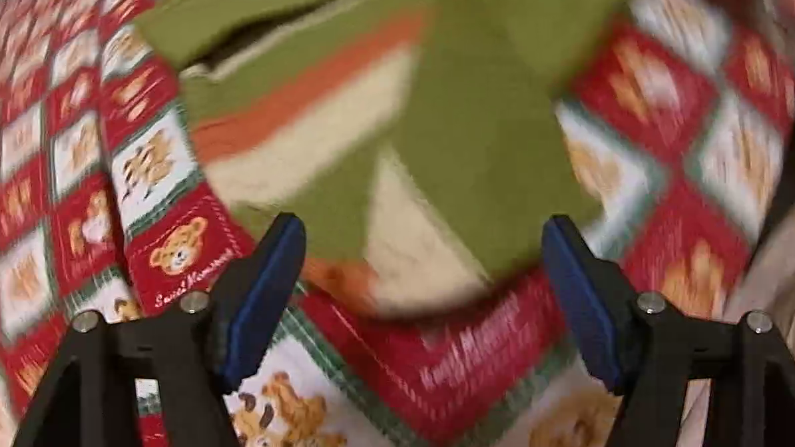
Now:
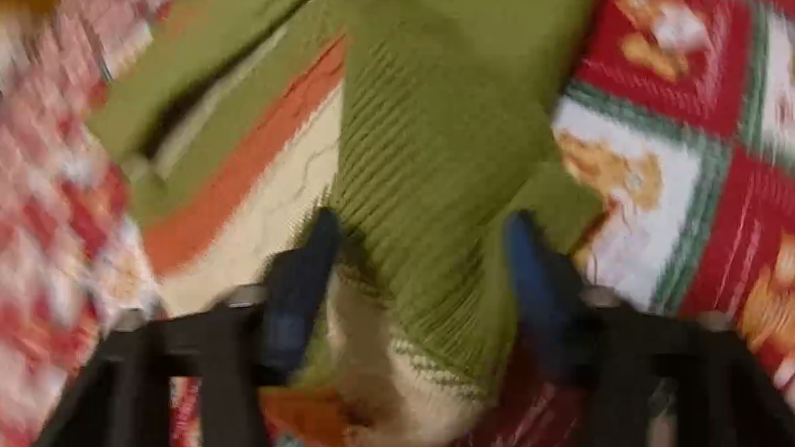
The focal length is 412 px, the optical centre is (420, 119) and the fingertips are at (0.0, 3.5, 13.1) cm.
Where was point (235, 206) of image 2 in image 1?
[290, 121]
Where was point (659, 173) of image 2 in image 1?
[619, 176]
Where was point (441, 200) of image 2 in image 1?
[479, 155]
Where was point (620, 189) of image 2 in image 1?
[589, 176]
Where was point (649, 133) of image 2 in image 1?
[617, 147]
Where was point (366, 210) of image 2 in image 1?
[415, 146]
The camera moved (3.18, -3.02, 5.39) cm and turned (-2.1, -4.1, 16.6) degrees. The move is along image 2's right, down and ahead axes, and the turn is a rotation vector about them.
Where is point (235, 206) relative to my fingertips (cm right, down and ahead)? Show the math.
Match in image 1: (290, 121)
Lens distortion: too large to triangulate
Depth by eye ≈ 18.4 cm
Right of the camera ≈ -9.1 cm
Down from the camera ≈ 4.3 cm
Offset = (right, down, depth) - fingertips = (-9.1, 4.3, 18.4) - (0.0, 3.5, 13.1) = (-9.1, 0.8, 5.3) cm
Would closing now pinch that exact spot? no
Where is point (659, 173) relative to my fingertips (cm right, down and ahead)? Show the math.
Match in image 1: (619, 176)
Lens distortion: too large to triangulate
Depth by eye ≈ 13.4 cm
Right of the camera ≈ 8.9 cm
Down from the camera ≈ 2.0 cm
Offset = (right, down, depth) - fingertips = (8.9, 2.0, 13.4) - (0.0, 3.5, 13.1) = (8.9, -1.5, 0.3) cm
Would closing now pinch that exact spot? no
